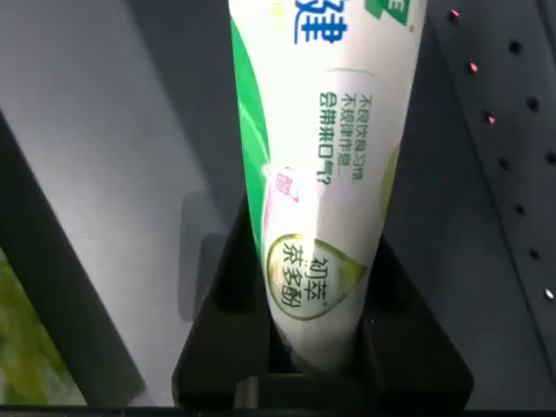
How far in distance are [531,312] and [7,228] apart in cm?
27.1

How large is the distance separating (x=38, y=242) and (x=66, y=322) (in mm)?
37

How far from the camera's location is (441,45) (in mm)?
197

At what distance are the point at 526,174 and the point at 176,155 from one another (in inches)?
6.60

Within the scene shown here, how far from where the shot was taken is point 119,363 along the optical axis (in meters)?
0.169

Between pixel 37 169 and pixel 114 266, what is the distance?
0.170 ft

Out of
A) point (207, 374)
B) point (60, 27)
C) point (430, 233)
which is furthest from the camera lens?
point (430, 233)

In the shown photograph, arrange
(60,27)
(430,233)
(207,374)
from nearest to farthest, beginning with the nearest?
(207,374) < (60,27) < (430,233)

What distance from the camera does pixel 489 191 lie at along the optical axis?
210 mm

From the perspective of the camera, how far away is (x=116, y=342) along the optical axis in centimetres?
16.9

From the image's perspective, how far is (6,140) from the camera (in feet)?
0.510

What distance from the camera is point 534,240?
0.649 ft

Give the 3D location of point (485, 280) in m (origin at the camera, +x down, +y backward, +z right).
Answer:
(0.041, -0.213, 0.117)

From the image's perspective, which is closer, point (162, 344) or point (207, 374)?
point (207, 374)

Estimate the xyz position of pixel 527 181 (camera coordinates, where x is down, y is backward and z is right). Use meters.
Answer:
(-0.013, -0.187, 0.123)

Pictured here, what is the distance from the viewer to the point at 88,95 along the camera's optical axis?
15.8cm

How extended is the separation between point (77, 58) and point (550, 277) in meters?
0.251

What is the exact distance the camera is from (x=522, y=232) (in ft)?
0.662

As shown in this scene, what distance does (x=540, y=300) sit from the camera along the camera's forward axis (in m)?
0.210

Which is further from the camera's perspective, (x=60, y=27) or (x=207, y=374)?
(x=60, y=27)

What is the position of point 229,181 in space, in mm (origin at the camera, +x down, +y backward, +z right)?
(-12, -171, -22)

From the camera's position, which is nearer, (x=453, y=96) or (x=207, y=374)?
(x=207, y=374)

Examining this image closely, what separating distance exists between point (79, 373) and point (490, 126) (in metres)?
0.228
